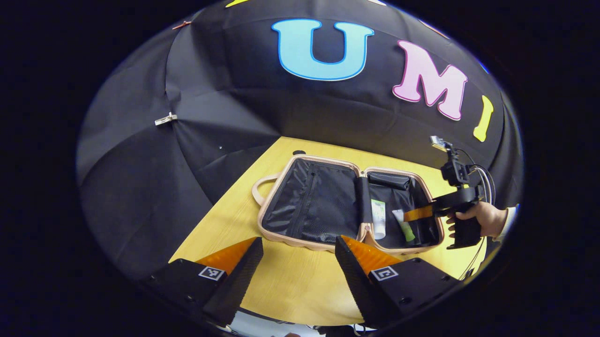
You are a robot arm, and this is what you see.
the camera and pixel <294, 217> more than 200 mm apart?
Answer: Yes.
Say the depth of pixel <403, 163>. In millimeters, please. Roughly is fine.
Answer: Roughly 595 mm.
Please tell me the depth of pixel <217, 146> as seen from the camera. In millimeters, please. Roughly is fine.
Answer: Roughly 616 mm.
